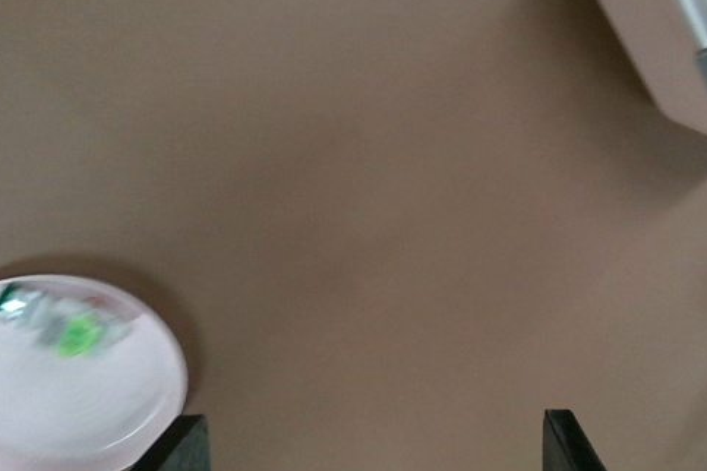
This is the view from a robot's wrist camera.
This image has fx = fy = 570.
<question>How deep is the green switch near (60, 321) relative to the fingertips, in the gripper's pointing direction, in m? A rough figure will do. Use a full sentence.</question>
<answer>Projected onto the approach axis, the distance from the fingertips to the green switch near (60, 321) comes to 0.23 m.</answer>
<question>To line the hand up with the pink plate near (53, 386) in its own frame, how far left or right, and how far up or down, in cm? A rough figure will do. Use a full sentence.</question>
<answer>The in-plane displacement from the gripper axis to the pink plate near (53, 386) amounts to 27 cm left and 10 cm down.</answer>
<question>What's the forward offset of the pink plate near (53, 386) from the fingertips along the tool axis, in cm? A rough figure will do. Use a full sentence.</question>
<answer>The approach-axis offset between the TCP and the pink plate near (53, 386) is 27 cm.</answer>
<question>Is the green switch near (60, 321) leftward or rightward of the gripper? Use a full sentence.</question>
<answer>To line up with the green switch near (60, 321), the gripper must shift left.</answer>
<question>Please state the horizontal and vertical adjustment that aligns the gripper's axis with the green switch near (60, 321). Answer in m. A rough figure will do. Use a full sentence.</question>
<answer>The in-plane displacement from the gripper axis to the green switch near (60, 321) amounts to 0.24 m left and 0.04 m down.</answer>
